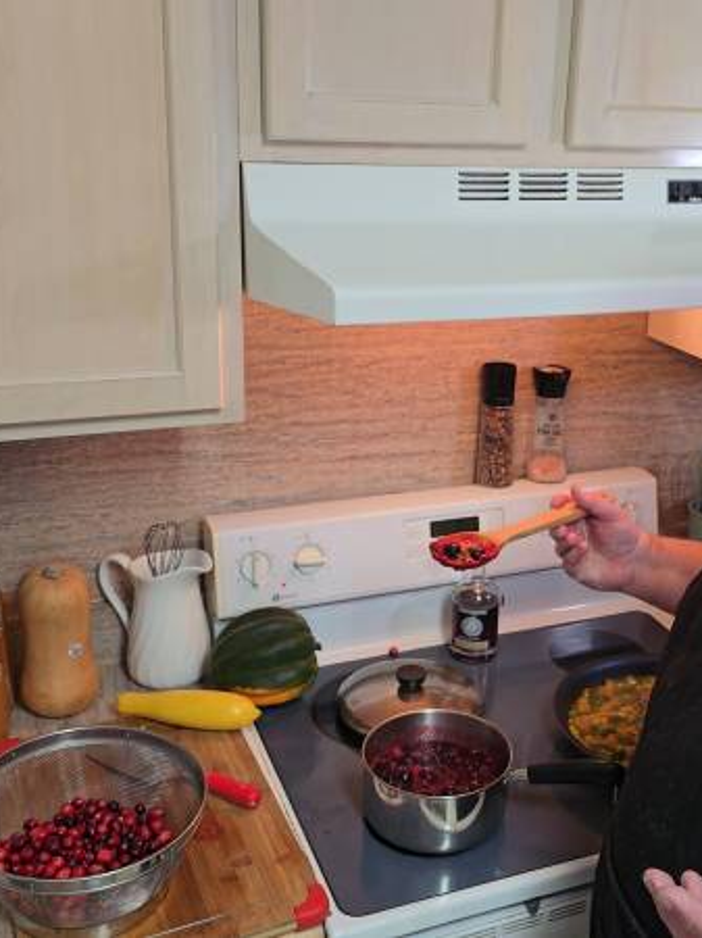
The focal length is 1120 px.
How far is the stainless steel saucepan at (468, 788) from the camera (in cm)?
140.4
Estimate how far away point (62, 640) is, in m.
1.561
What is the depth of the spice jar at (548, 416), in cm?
188.7
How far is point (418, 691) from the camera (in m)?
1.689
